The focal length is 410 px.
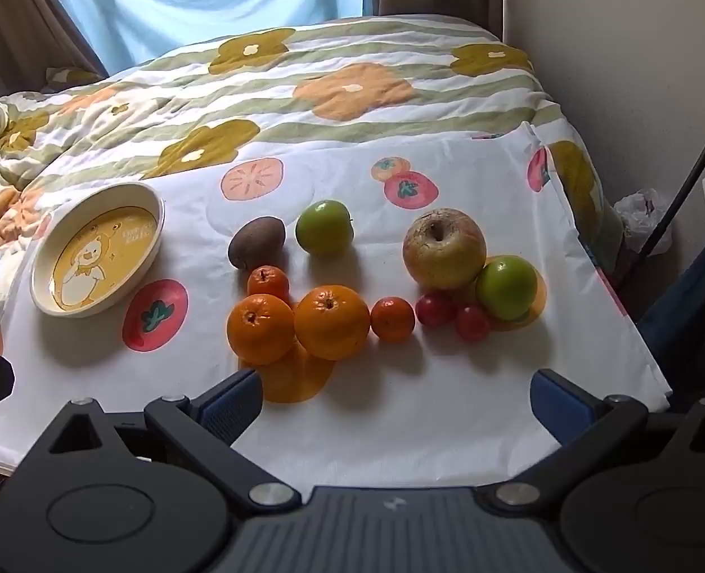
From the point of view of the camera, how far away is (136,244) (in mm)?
445

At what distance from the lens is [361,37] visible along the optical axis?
1109 mm

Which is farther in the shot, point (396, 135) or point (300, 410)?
point (396, 135)

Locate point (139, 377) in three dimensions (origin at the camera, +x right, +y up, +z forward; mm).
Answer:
(-201, -86, 352)

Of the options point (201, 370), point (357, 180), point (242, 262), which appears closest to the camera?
point (201, 370)

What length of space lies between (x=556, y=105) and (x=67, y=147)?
52.46 inches

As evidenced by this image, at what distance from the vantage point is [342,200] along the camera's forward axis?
45.9cm

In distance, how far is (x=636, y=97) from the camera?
73.4cm

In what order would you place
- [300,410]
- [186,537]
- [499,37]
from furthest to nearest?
[499,37]
[300,410]
[186,537]

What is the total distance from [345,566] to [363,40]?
1.296 metres

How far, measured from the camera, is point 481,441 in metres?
0.291

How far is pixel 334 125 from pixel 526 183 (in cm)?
53.2

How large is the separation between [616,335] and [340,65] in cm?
101.5

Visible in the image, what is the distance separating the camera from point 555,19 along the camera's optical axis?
0.956 metres

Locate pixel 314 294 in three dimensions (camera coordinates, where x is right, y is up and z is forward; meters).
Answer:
(-0.030, -0.006, 0.331)

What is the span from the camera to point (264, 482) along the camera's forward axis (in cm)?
6.3

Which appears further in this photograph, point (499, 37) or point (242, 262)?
point (499, 37)

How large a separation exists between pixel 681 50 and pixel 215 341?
37.08 inches

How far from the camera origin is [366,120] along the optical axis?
868 mm

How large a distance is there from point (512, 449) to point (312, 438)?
0.152 metres

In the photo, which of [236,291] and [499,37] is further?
[499,37]

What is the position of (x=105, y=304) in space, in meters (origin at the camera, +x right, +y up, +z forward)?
(-0.255, -0.020, 0.378)

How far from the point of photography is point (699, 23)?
45.8 cm
